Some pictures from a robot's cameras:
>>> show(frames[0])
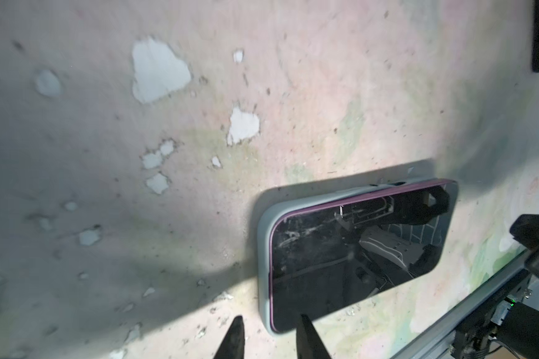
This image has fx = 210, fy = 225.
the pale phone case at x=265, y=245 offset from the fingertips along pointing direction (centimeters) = 2
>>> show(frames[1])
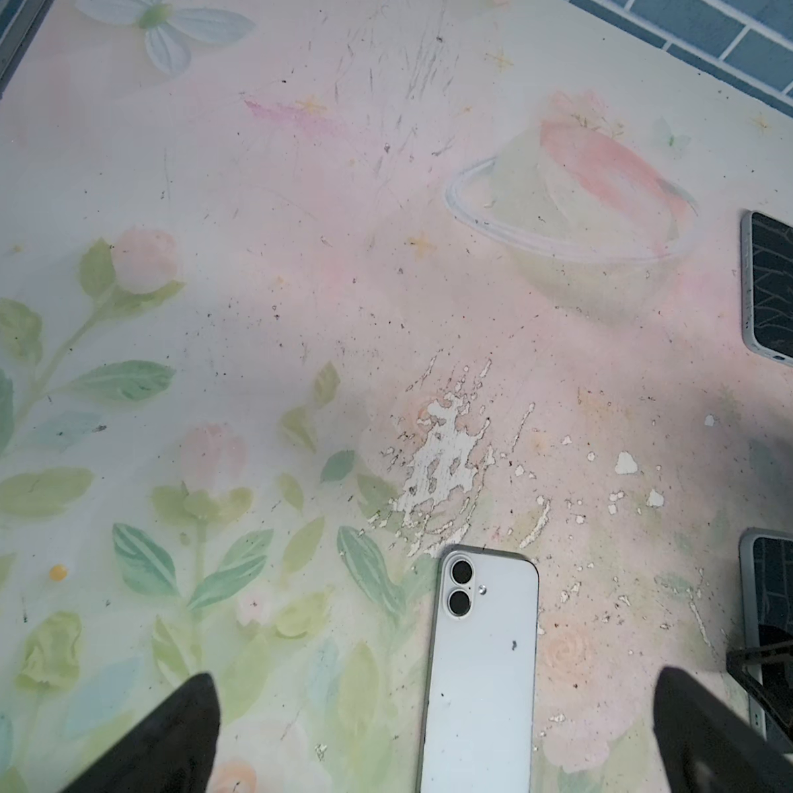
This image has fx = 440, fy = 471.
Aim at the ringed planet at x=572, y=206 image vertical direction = up
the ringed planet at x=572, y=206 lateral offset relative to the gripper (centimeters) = 13 to the right
